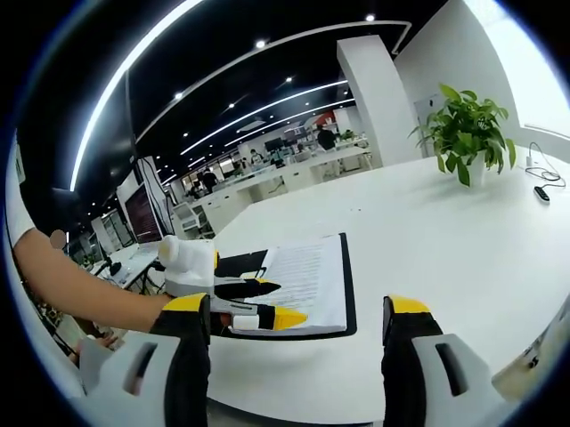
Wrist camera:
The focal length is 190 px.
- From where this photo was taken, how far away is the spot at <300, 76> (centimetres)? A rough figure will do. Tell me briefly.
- Somewhere near 369 cm.
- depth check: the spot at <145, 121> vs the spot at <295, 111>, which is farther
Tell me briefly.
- The spot at <295, 111>, I'd say.
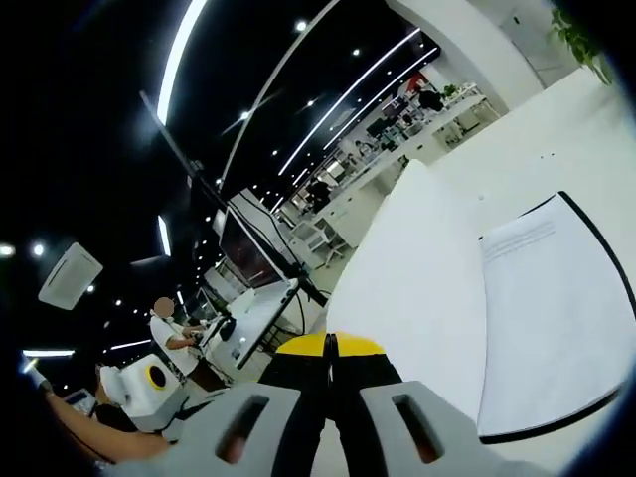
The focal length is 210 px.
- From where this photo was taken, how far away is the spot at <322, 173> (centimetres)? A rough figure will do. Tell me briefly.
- Somewhere near 562 cm.
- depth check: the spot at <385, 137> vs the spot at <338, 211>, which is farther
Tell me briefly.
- The spot at <385, 137>, I'd say.
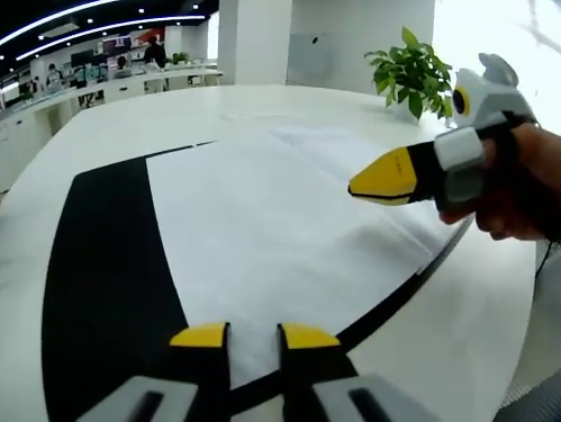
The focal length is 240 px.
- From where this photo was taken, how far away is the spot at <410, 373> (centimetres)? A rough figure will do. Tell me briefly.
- Somewhere near 10 cm.
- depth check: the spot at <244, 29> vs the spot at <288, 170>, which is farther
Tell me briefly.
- The spot at <244, 29>, I'd say.
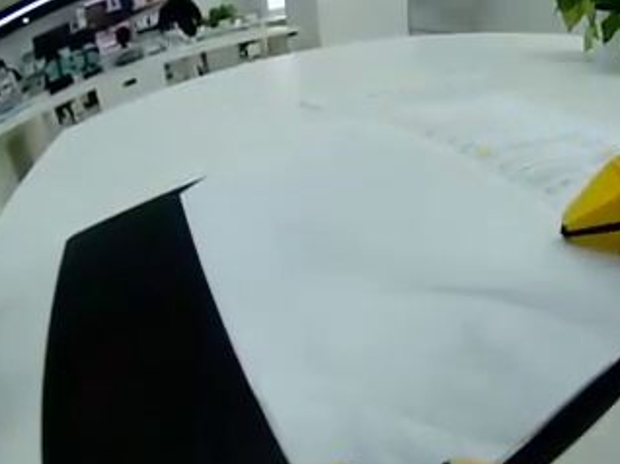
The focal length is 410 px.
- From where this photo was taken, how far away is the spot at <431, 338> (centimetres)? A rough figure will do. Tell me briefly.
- Somewhere near 15 cm.
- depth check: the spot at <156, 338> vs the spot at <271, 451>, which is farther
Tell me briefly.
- The spot at <156, 338>, I'd say.
